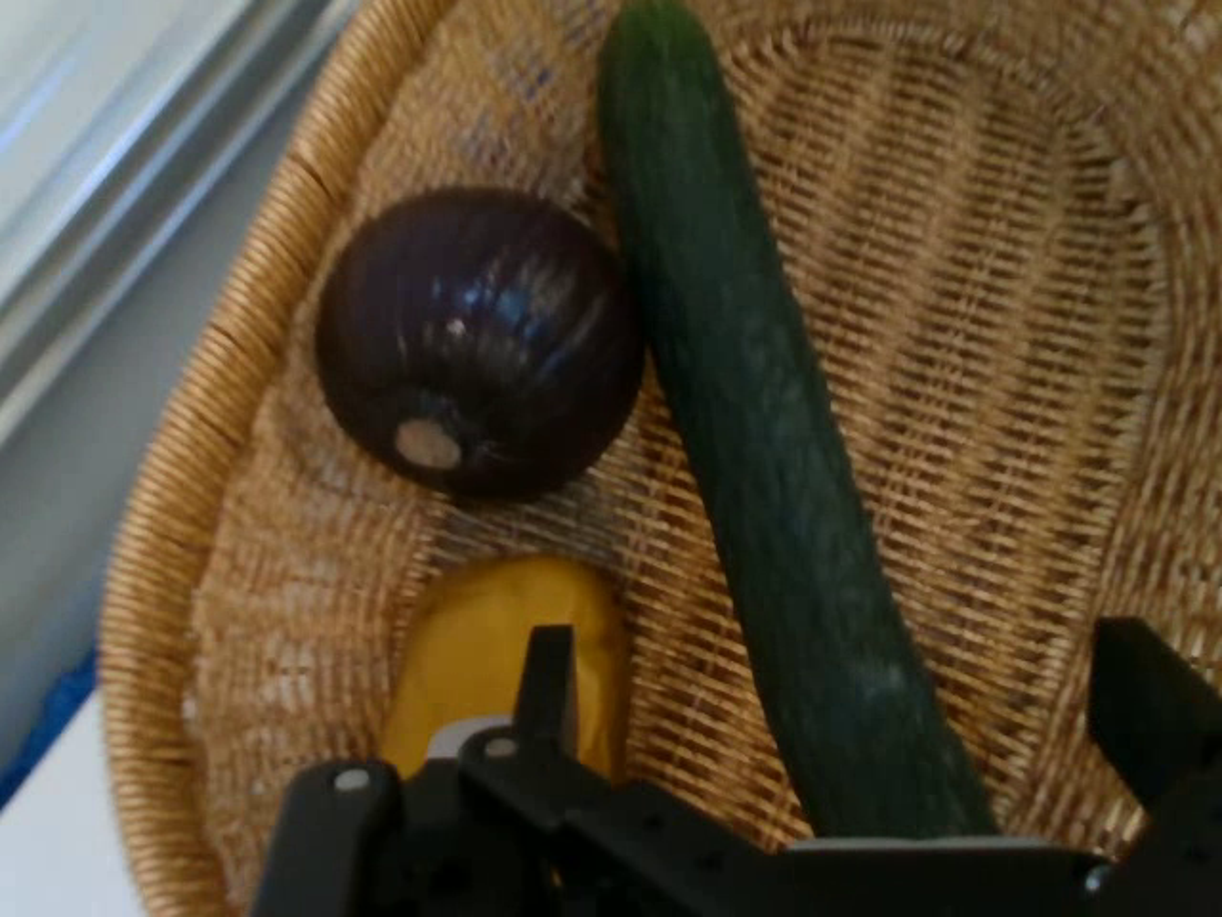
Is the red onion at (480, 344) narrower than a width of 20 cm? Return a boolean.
true

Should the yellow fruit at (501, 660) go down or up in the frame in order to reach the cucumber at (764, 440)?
up

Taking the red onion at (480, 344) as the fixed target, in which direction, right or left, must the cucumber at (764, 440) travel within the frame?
left

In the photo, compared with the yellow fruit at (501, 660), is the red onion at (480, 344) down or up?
up

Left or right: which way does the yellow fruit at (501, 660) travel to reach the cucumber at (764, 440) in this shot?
right

